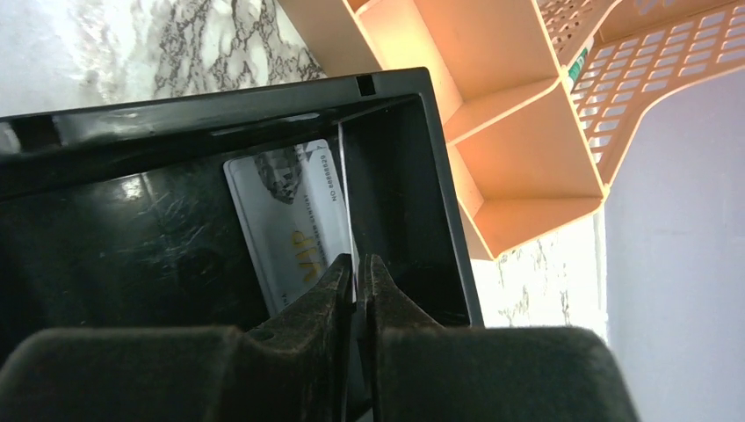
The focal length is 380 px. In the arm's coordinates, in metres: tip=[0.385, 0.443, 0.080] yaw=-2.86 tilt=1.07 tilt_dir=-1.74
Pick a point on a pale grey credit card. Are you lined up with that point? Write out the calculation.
Pale grey credit card: pixel (283, 180)
Going straight down, the gripper lands at: (293, 253)
Offset right in the picture ≈ -0.006 m
Offset up in the picture ≈ 0.036 m
Picture right, in the arm's axes = (cos(yaw), sin(yaw)) = (cos(-2.86), sin(-2.86)) = (-0.961, -0.278)
Picture up, in the arm's axes = (-sin(yaw), cos(yaw)) = (0.278, -0.961)
Move = offset right × picture right + offset up × picture up = -0.006 × (-0.961, -0.278) + 0.036 × (0.278, -0.961) = (0.016, -0.033) m
New position = tip + move = (0.385, 0.443) + (0.016, -0.033) = (0.401, 0.410) m
Distance to move = √(0.016² + (-0.033)²) = 0.037 m
Lined up (within 0.02 m)? 0.037 ≥ 0.02, so no
